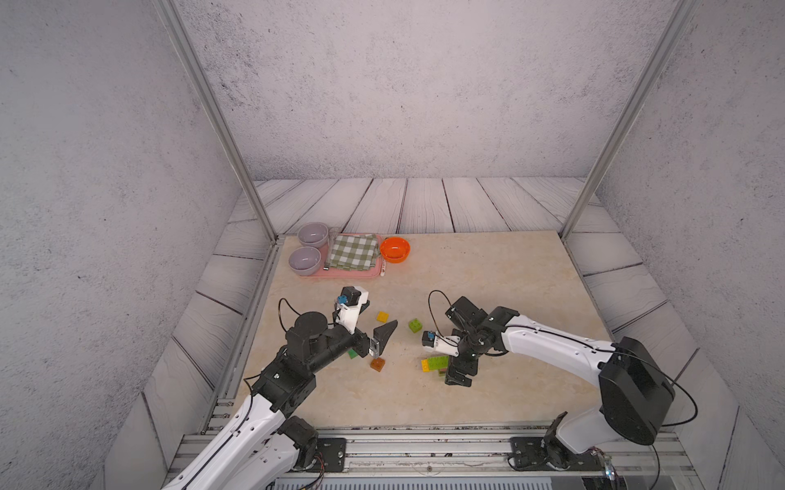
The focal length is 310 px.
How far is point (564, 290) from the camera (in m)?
1.07
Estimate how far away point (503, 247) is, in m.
1.20
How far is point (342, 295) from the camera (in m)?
0.60
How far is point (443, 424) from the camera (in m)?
0.81
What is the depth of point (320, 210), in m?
1.19
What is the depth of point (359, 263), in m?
1.13
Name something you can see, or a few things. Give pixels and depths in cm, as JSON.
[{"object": "pink tray", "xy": [326, 270], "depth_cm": 111.4}, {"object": "orange bowl", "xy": [396, 250], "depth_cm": 114.4}, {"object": "green checkered cloth", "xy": [359, 252], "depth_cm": 116.6}]
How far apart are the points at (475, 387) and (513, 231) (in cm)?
67.6
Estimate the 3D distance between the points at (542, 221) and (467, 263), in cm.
36.8
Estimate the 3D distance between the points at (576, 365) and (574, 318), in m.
0.58
